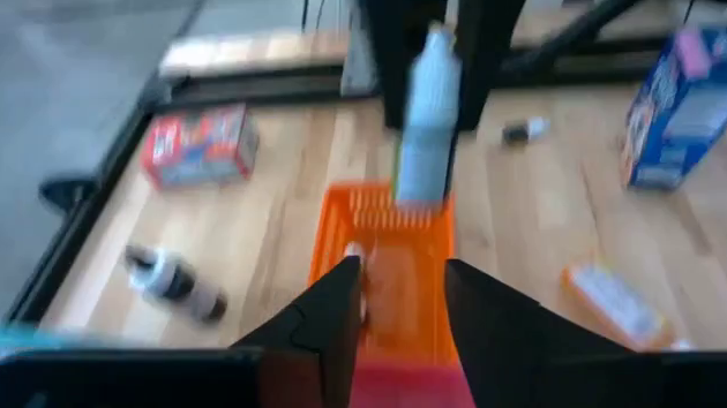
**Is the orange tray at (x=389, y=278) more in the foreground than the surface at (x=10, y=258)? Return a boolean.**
true

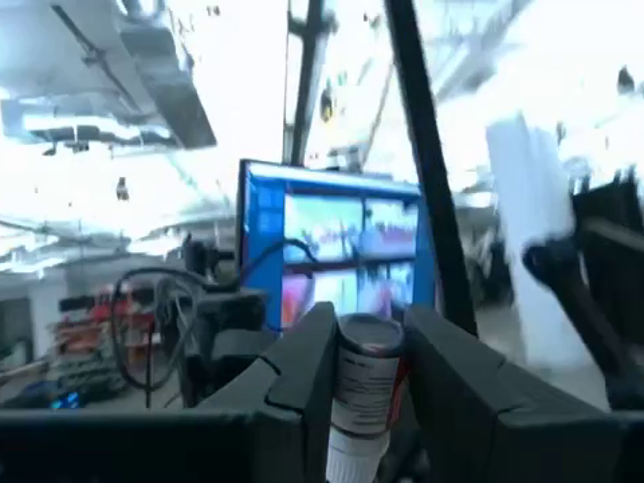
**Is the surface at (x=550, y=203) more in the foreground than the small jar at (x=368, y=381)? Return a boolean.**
false

